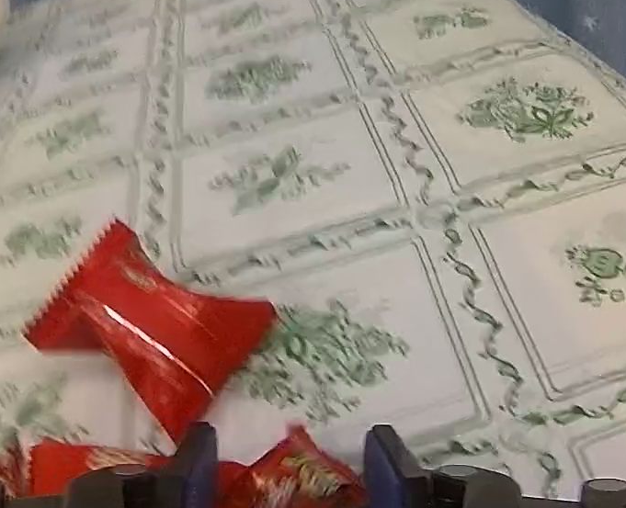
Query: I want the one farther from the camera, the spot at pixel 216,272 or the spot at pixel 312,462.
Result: The spot at pixel 216,272
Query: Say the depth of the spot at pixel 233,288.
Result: 22.9 centimeters
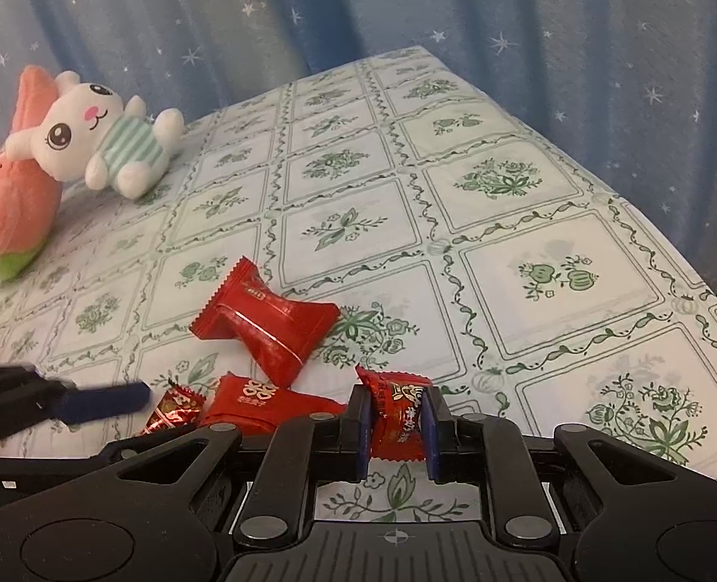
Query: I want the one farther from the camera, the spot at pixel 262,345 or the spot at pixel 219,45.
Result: The spot at pixel 219,45
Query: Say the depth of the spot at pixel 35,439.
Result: 24.0 centimeters
